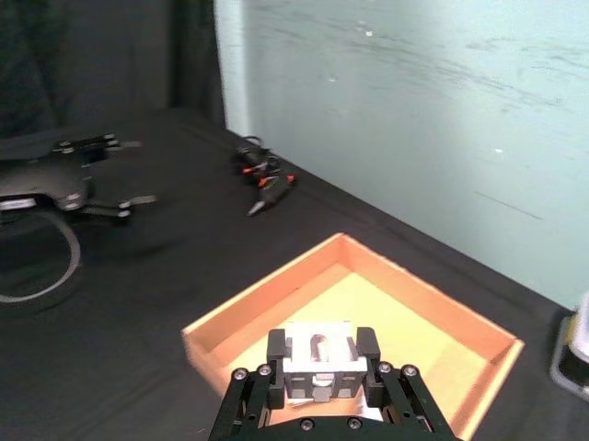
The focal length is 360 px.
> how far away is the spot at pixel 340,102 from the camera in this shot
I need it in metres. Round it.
0.85 m.
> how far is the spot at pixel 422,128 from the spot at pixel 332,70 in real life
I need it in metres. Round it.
0.26 m.
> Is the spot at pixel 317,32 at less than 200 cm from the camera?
Yes.
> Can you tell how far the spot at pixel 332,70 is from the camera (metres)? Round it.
0.83 m.
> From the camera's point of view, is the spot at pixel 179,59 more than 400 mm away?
Yes.
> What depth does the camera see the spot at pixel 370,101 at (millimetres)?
792 mm.
